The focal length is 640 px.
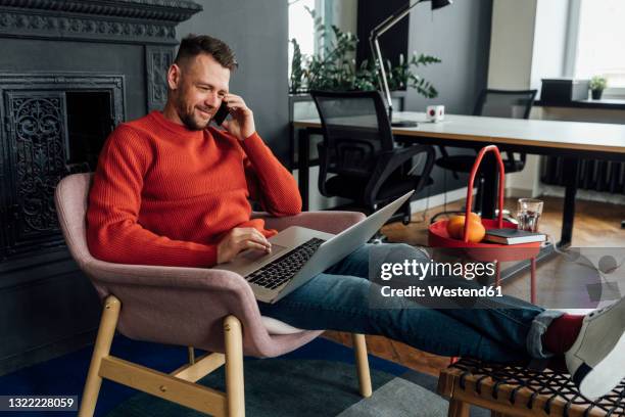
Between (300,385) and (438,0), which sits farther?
(438,0)

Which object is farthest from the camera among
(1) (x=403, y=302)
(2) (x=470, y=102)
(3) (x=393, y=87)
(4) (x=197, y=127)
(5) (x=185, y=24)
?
(2) (x=470, y=102)

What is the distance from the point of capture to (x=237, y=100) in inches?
72.2

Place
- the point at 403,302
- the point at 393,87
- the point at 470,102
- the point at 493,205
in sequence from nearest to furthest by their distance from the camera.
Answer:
1. the point at 403,302
2. the point at 493,205
3. the point at 393,87
4. the point at 470,102

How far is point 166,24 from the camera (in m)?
2.33

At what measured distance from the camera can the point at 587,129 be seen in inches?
132

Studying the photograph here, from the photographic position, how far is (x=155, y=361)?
2.19m

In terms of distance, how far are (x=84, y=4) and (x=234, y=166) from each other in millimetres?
753

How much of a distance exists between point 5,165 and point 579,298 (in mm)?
1694

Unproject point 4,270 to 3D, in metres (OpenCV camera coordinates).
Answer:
(-0.99, 0.20, 2.06)

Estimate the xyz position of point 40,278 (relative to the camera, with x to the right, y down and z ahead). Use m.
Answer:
(-0.91, 0.23, 2.14)

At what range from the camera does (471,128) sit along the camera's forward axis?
338 cm

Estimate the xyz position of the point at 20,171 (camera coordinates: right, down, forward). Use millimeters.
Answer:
(-937, -120, 2057)

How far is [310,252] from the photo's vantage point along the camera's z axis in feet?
5.52

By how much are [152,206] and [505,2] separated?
4168 mm

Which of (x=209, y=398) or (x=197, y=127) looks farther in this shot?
(x=197, y=127)

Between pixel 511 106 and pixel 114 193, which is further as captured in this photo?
pixel 511 106

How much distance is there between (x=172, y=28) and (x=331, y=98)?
3.39ft

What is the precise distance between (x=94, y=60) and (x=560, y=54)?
419 centimetres

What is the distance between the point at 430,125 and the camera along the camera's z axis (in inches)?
140

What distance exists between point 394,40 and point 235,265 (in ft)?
10.3

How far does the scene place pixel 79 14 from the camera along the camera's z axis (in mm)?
2076

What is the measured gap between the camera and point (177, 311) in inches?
56.6
